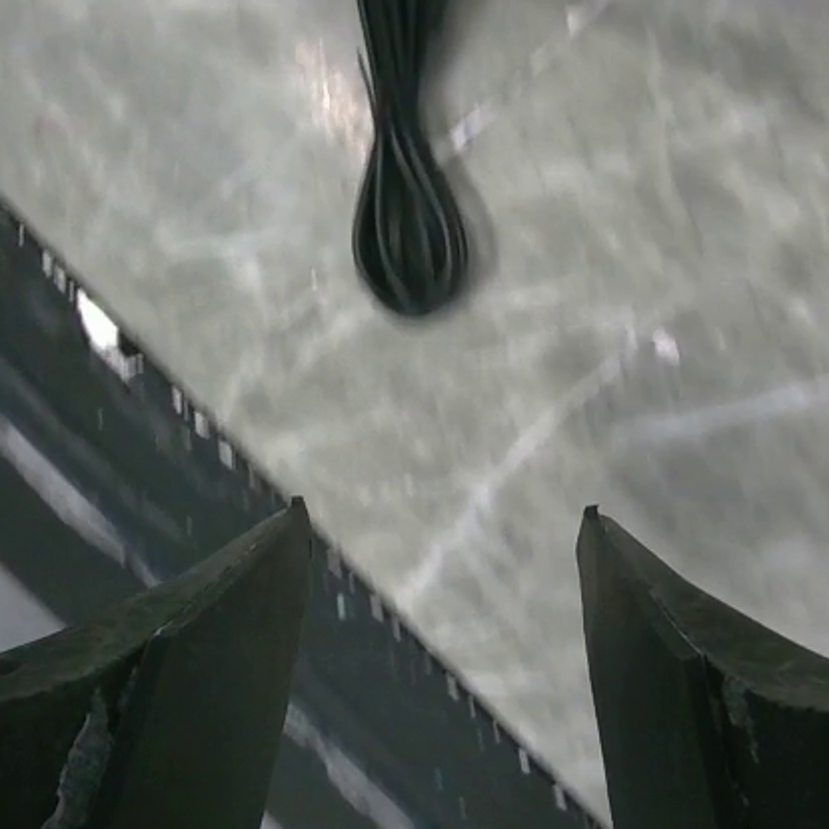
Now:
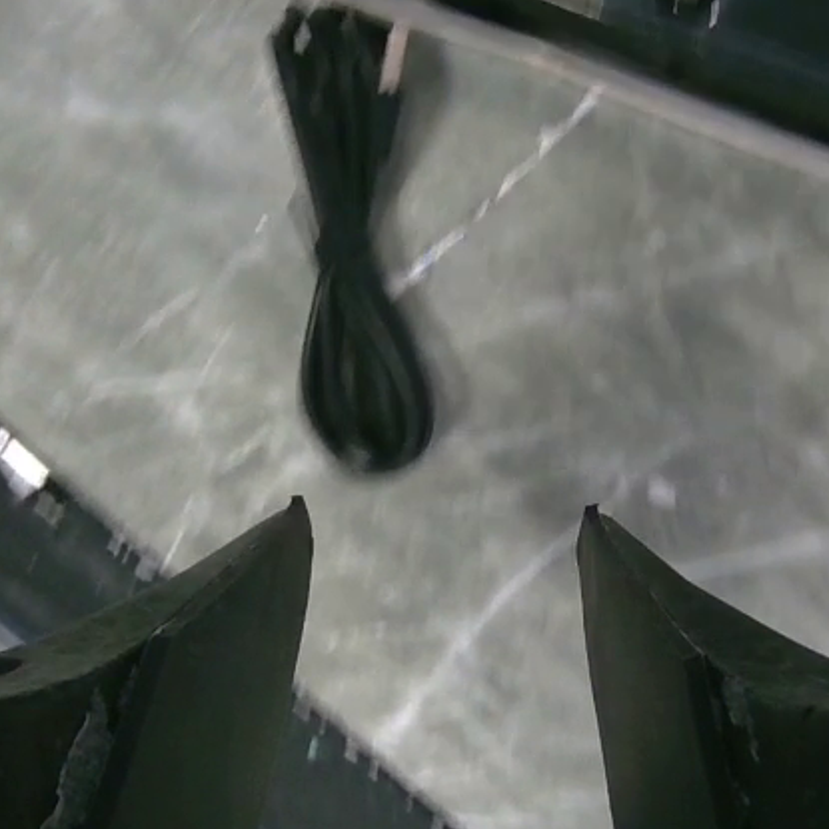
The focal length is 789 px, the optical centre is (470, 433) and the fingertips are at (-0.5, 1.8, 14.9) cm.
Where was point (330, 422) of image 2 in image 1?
[376, 278]
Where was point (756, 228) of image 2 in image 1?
[751, 97]
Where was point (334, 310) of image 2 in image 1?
[386, 177]
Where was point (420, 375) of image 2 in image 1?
[457, 235]
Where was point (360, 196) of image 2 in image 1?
[413, 71]
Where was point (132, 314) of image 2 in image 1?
[209, 181]
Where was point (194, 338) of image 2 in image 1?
[261, 201]
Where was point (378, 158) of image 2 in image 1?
[429, 34]
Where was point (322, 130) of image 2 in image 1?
[385, 4]
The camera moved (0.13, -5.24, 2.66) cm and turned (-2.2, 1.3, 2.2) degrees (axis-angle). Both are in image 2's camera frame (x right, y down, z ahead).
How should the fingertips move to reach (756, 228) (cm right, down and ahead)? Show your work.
Same point in image 1: (751, 97)
Lens distortion: small
With the camera's turn undone = (751, 97) rotated by (2.2, -1.3, -2.2) degrees = (722, 53)
Parallax in y = 53 - 228 = -175 px
Pixels from centre = 53 - 433 = -380 px
Depth = (focal length * move down - pixels from centre * move ahead) / parallax = (789 * (-5.24) - (-380) * 2.66) / (-175) = (-4134.36 - (-1010.8)) / (-175) = -3123.56 / (-175) = 17.8 cm
Right of the camera = (x - centre x) * depth / focal length = (756 - 470) * 17.8 / 789 = 6.5 cm
Down from the camera = (y - centre y) * depth / focal length = (228 - 433) * 17.8 / 789 = -4.6 cm
From the fingertips = (right, down, depth) - fingertips = (6.5, -4.6, 17.8) - (-0.5, 1.8, 14.9) = (7.0, -6.4, 2.9) cm
Between the fingers? no
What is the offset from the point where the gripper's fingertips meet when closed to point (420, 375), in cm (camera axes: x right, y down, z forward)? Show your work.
Same point in image 1: (457, 235)
Lens distortion: small
With the camera's turn undone = (457, 235) rotated by (2.2, -1.3, -2.2) degrees = (431, 203)
Parallax in y = 203 - 375 = -172 px
Pixels from centre = 203 - 433 = -230 px
Depth = (focal length * move down - pixels from centre * move ahead) / parallax = (789 * (-5.24) - (-230) * 2.66) / (-172) = (-4134.36 - (-611.8)) / (-172) = -3522.56 / (-172) = 20.5 cm
Right of the camera = (x - centre x) * depth / focal length = (420 - 470) * 20.5 / 789 = -1.3 cm
Down from the camera = (y - centre y) * depth / focal length = (375 - 433) * 20.5 / 789 = -1.5 cm
From the fingertips = (right, down, depth) - fingertips = (-1.3, -1.5, 20.5) - (-0.5, 1.8, 14.9) = (-0.8, -3.3, 5.6) cm
Between the fingers? no
